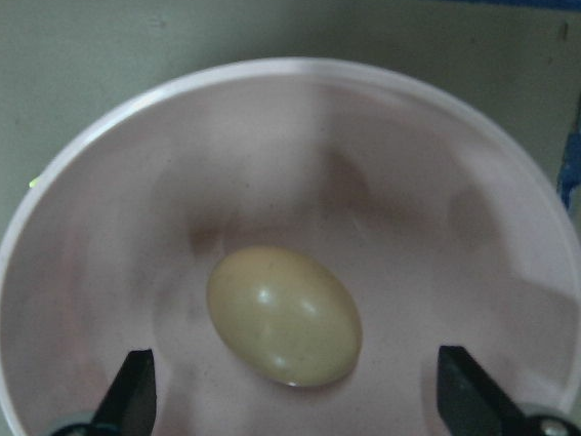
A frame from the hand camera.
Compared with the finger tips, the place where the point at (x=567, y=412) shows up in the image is lower.
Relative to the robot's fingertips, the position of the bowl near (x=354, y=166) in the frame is higher.
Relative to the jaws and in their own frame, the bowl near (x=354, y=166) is 0.02 meters to the right, 0.07 meters up and 0.01 meters forward.
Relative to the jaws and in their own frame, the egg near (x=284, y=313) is 0.00 meters to the left, 0.02 meters up and 0.00 meters back.
